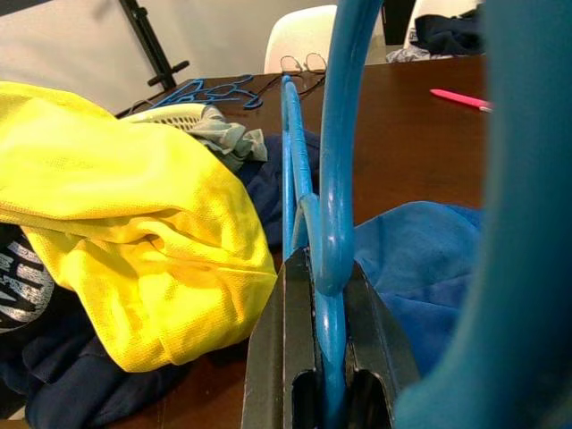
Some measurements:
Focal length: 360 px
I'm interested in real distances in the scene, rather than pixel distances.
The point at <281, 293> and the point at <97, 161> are 0.201 m apart.
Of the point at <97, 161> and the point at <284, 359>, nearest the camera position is the point at <284, 359>.
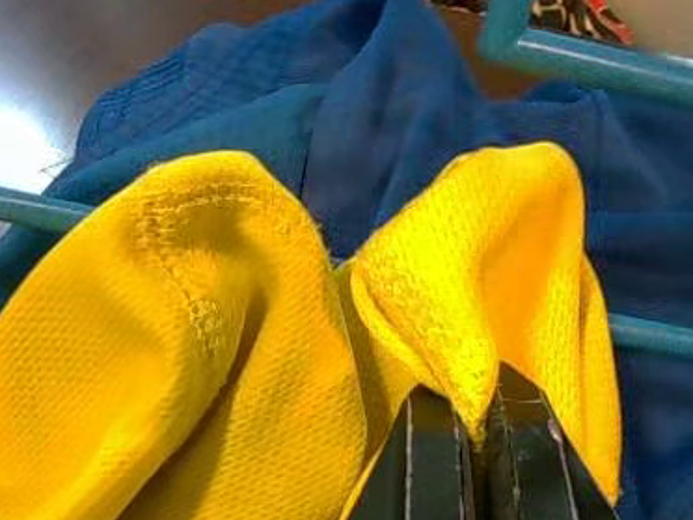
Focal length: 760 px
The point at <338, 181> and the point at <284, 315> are 0.112 m apart.
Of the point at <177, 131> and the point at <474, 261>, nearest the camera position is the point at <474, 261>.
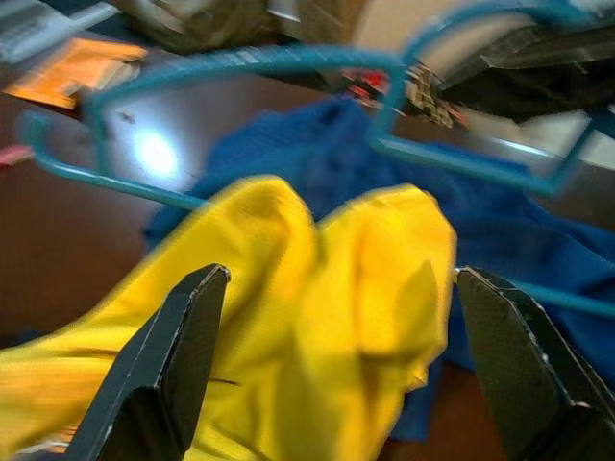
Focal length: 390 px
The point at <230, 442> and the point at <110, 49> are 0.452 m apart.
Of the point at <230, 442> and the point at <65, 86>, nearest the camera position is the point at <230, 442>.
